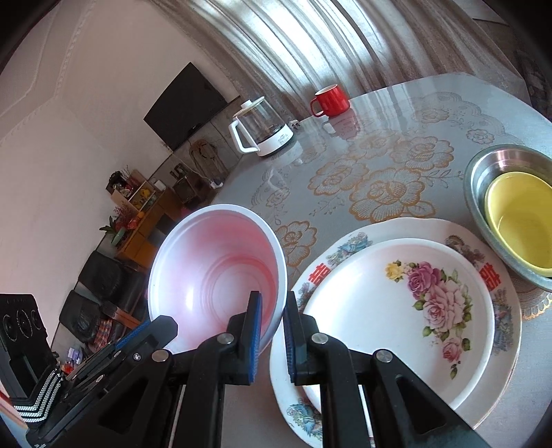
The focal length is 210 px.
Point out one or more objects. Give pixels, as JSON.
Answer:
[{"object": "yellow bowl", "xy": [518, 214]}, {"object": "steel bowl", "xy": [483, 172]}]

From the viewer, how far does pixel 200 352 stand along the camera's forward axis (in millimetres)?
71

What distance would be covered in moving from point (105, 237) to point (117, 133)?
1.502 metres

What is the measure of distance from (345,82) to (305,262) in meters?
1.695

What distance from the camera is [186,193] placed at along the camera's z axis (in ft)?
8.409

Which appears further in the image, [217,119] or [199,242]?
[217,119]

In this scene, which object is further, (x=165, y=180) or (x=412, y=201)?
(x=165, y=180)

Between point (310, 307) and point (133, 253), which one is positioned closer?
point (310, 307)

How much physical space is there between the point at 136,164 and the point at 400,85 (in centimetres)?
327.1

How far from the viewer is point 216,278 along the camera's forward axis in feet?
0.596

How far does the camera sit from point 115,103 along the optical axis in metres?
1.776

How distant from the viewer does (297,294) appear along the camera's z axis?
18.5 centimetres

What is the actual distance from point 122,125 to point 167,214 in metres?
1.493

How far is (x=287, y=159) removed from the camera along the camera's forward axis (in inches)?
20.30

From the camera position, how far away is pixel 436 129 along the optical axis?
0.830 feet

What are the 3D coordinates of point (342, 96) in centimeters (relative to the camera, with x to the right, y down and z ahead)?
(21.4, -43.2, 50.0)

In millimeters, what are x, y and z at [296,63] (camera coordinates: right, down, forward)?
(199, -1396, 1224)

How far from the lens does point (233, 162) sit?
2.248 m
